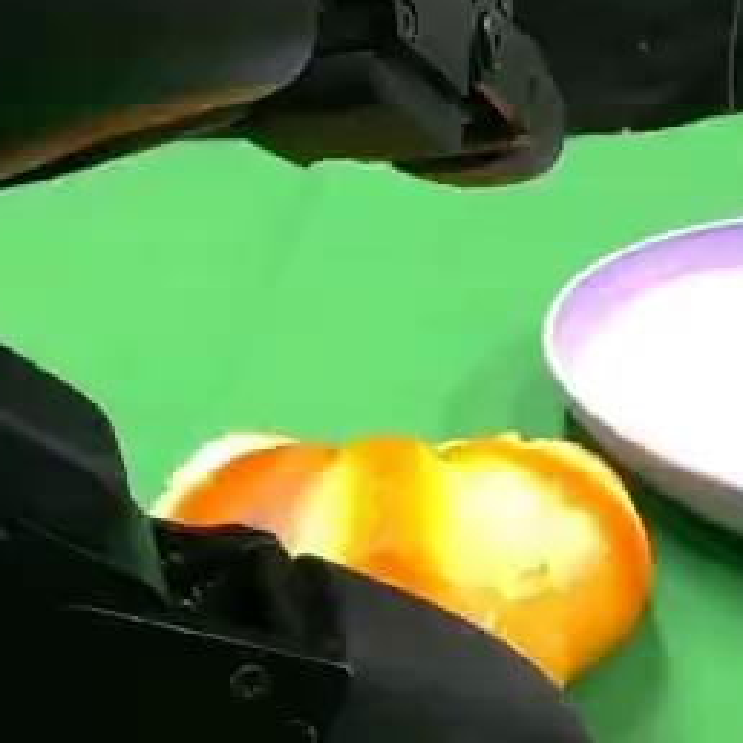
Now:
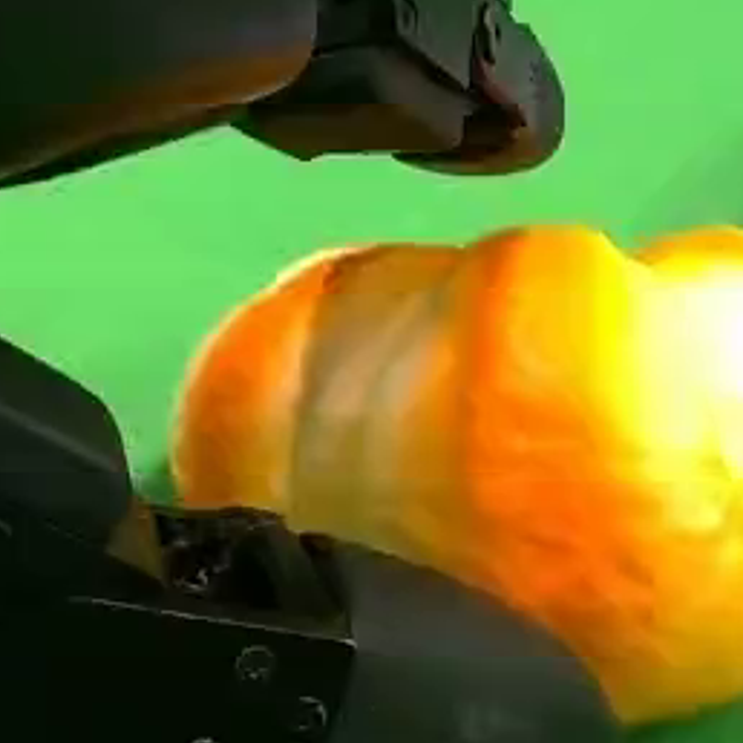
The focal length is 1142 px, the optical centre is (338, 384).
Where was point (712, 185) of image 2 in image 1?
[495, 376]
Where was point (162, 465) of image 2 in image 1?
hidden
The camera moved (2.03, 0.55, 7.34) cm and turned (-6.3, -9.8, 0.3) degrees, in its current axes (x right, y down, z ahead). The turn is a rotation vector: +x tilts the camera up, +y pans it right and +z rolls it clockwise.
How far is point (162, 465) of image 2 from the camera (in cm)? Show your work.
Match in image 1: hidden, so can't triangulate
Depth ≈ 19.9 cm
